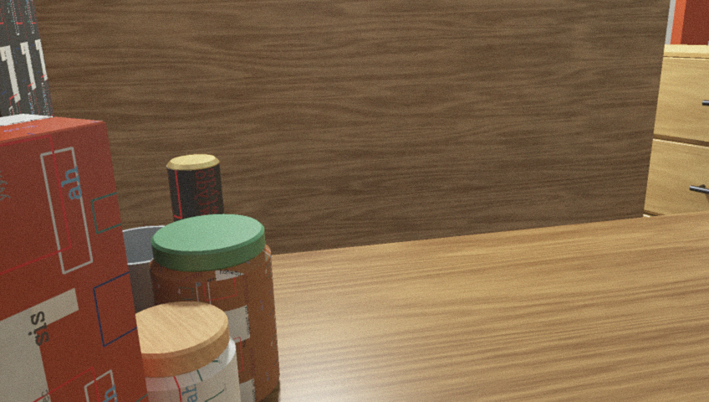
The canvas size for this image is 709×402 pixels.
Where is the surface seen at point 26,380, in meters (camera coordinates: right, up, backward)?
(-0.130, -0.071, -0.233)

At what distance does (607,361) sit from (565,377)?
0.045 metres

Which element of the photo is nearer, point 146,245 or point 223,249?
point 223,249

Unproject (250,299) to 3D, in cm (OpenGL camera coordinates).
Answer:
(-7.1, -6.7, -40.3)

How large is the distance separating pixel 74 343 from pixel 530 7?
3.046ft

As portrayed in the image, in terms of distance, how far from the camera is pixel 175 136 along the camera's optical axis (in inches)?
36.64

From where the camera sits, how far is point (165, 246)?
392 mm

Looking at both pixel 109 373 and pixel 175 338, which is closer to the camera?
pixel 109 373

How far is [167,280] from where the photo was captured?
1.278ft

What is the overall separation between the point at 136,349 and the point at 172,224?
164 millimetres

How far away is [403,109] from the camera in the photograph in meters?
0.993

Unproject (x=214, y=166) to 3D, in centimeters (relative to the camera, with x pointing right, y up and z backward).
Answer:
(-14.3, 3.5, -60.0)

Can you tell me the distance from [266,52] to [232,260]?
23.59 inches

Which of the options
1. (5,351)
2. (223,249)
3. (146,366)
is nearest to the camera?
(5,351)

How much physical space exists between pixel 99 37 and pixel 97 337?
2.384 feet

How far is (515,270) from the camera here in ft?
2.123

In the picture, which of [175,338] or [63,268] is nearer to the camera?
[63,268]

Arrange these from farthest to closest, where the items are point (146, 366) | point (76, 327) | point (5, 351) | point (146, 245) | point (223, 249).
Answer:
point (146, 245) > point (223, 249) > point (146, 366) > point (76, 327) > point (5, 351)

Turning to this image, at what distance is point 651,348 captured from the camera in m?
0.491

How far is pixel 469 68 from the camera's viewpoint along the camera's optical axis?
996mm

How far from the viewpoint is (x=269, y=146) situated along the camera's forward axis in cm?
96.6

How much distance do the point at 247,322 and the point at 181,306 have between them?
0.056 m

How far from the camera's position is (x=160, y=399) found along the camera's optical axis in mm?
317
